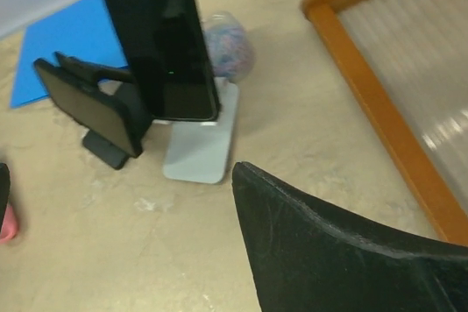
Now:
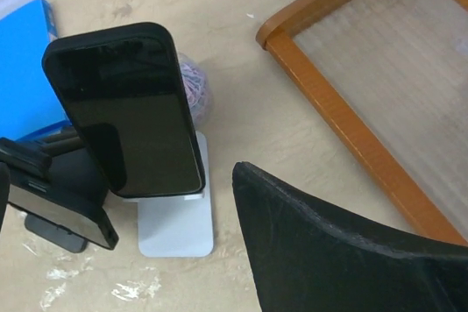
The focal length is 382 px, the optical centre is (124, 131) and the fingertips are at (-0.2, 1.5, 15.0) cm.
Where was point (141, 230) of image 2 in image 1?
[168, 157]
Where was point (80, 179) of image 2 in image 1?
[129, 108]
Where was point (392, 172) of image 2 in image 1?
[395, 129]
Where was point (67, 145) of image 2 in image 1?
[119, 74]
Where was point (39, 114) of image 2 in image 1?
[113, 61]
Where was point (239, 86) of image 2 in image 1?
[280, 51]
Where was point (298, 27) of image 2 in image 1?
[343, 3]
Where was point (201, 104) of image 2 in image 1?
[236, 57]
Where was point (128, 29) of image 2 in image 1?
out of view
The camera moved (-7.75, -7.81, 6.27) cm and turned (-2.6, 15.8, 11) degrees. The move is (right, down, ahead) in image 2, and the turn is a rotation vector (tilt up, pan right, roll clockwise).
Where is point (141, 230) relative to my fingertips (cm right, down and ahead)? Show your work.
Same point in image 1: (168, 157)
Lens distortion: small
Corrected for the turn = (168, 157) rotated by (2.6, -15.8, -11) degrees = (65, 141)
Shift in y = 141 - 230 = -89 px
Pixels from centre = 141 - 131 = 10 px
Depth = (focal length * move down - pixels from centre * move ahead) / shift = (382 * (-7.81) - 10 * 6.27) / (-89) = (-2983.42 - 62.7) / (-89) = -3046.12 / (-89) = 34.2 cm
Right of the camera = (x - centre x) * depth / focal length = (141 - 124) * 34.2 / 382 = 1.5 cm
Down from the camera = (y - centre y) * depth / focal length = (230 - 131) * 34.2 / 382 = 8.9 cm
Offset = (right, down, depth) - fingertips = (1.5, 8.9, 34.2) - (-0.2, 1.5, 15.0) = (1.7, 7.4, 19.2) cm
Would closing now pinch that exact spot? no
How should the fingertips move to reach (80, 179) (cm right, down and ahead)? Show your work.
Same point in image 1: (129, 108)
Lens distortion: small
Corrected for the turn = (129, 108) rotated by (2.6, -15.8, -11) degrees = (15, 99)
Shift in y = 99 - 179 = -80 px
Pixels from centre = 99 - 131 = -32 px
Depth = (focal length * move down - pixels from centre * move ahead) / shift = (382 * (-7.81) - (-32) * 6.27) / (-80) = (-2983.42 - (-200.64)) / (-80) = -2782.78 / (-80) = 34.8 cm
Right of the camera = (x - centre x) * depth / focal length = (80 - 124) * 34.8 / 382 = -4.0 cm
Down from the camera = (y - centre y) * depth / focal length = (179 - 131) * 34.8 / 382 = 4.4 cm
Offset = (right, down, depth) - fingertips = (-4.0, 4.4, 34.8) - (-0.2, 1.5, 15.0) = (-3.8, 2.9, 19.8) cm
Would closing now pinch that exact spot? no
